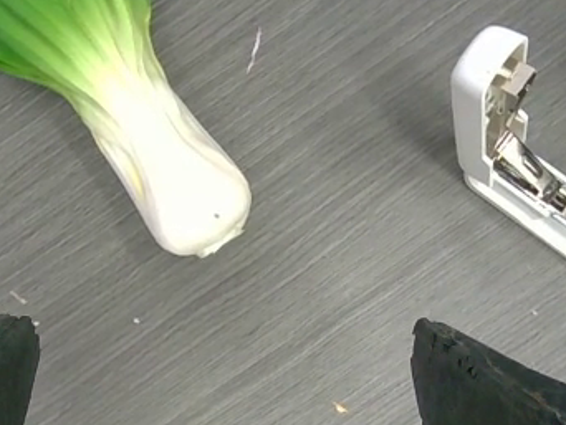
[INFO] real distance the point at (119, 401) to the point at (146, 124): 14.8 centimetres
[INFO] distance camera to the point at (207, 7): 36.1 centimetres
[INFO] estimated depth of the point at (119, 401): 33.9 centimetres
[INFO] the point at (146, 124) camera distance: 30.2 centimetres
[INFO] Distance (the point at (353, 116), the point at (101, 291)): 16.5 centimetres
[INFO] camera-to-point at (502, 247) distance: 34.8 centimetres
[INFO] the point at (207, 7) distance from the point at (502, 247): 20.4 centimetres
